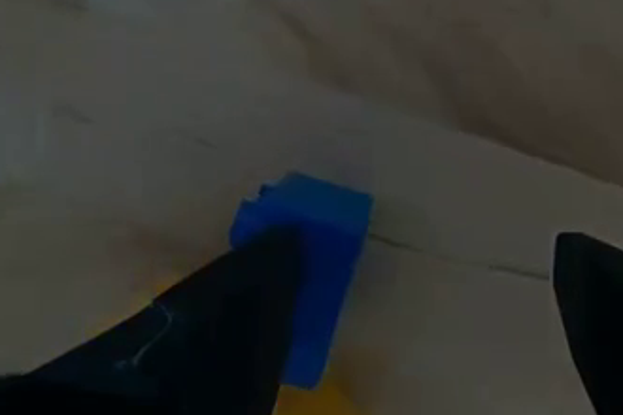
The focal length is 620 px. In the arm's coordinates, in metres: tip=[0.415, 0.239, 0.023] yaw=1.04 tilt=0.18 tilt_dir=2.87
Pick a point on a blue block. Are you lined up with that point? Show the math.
Blue block: at (314, 240)
Spot straight below the gripper: (429, 207)
Error right in the image ~ -0.021 m
Error up in the image ~ 0.000 m
Image right, in the arm's axes = (cos(yaw), sin(yaw)) = (cos(1.04), sin(1.04)) = (0.506, 0.862)
Image up, in the arm's axes = (-sin(yaw), cos(yaw)) = (-0.862, 0.506)
Move = error right * image right + error up * image up = -0.021 * (0.506, 0.862) + 0.000 * (-0.862, 0.506) = (-0.011, -0.018) m
New position = tip + move = (0.415, 0.239) + (-0.011, -0.018) = (0.404, 0.221) m
Length of the move = sqrt((-0.011)**2 + (-0.018)**2) = 0.021 m
Lined up (within 0.02 m)? 0.021 >= 0.02, so no
